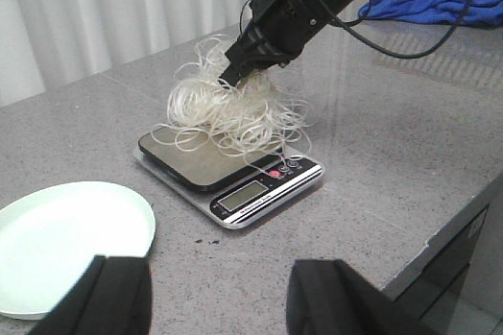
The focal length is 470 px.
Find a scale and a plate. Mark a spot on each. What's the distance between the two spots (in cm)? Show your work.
Scale: at (227, 186), depth ≈ 50.5 cm
Plate: at (24, 258), depth ≈ 46.1 cm
Difference in the image plane ≈ 20.9 cm
Depth difference = 50.5 - 46.1 = 4.4 cm
Distance = √(difference in the image plane² + depth difference²) = √(20.9² + 4.4²) = 21.4 cm
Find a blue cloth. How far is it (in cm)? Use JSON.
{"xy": [443, 6], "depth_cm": 94.1}
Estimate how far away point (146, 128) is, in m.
0.678
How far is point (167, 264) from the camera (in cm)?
44.7
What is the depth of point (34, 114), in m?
0.743
